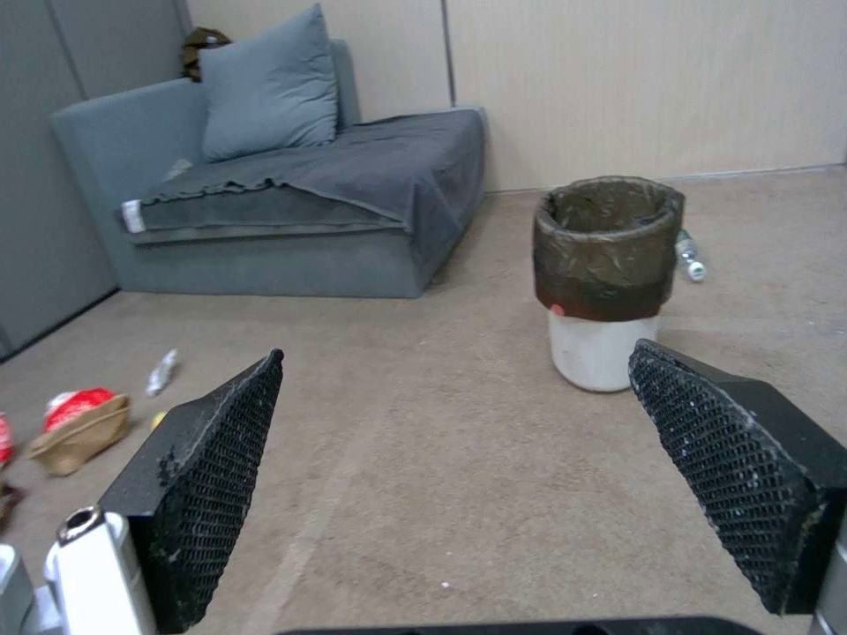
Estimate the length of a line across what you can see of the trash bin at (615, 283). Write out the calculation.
Physical size ≈ 23.5 cm
Endpoints: (534, 271), (670, 292)
Size in the image = sqrt((670 - 534)^2 + (292 - 271)^2) = 138 px
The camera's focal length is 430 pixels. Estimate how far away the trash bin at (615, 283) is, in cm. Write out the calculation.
Depth = focal length * physical size / size in the image = 430 * 23.5 / 138 = 73.2 cm
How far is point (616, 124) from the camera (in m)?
1.57
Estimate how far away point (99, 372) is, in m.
1.20
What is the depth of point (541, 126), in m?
1.67
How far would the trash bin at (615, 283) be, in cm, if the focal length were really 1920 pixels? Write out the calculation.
Depth = focal length * physical size / size in the image = 1920 * 23.5 / 138 = 327.0 cm
